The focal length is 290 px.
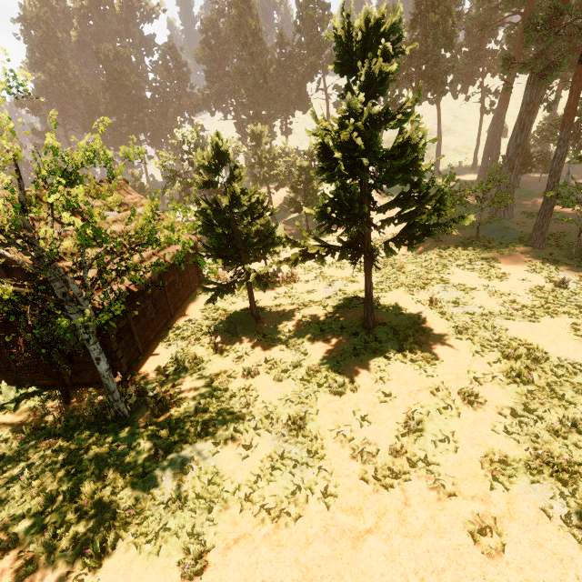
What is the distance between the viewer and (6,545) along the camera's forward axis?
7.14 metres

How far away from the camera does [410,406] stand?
955cm

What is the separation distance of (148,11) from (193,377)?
89831 millimetres

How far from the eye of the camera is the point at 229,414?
10.3 metres

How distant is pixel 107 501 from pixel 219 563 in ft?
12.3

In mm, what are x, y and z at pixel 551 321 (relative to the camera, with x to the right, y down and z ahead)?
(11317, 1323, 12641)

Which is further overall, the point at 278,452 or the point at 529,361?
the point at 529,361

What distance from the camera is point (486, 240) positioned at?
23.0 m

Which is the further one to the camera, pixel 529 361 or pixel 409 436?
pixel 529 361

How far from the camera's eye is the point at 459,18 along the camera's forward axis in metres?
41.3

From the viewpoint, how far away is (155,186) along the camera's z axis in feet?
255

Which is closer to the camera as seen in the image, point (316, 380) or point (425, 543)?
point (425, 543)

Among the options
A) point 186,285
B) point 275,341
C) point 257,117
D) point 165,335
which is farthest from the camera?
point 257,117

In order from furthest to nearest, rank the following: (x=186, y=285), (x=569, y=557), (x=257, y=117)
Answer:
(x=257, y=117) → (x=186, y=285) → (x=569, y=557)

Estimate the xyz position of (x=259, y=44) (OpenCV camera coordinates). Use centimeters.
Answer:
(-583, -4587, 5406)

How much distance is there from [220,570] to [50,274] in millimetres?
8564

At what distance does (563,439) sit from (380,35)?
12.9 m

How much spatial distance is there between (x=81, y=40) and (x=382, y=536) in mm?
98099

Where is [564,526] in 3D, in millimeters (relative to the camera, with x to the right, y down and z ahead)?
(5869, 5068, 6250)

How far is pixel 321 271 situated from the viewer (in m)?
23.1

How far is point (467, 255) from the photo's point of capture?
20406mm

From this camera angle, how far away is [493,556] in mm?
6008

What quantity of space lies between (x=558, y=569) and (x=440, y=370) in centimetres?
570
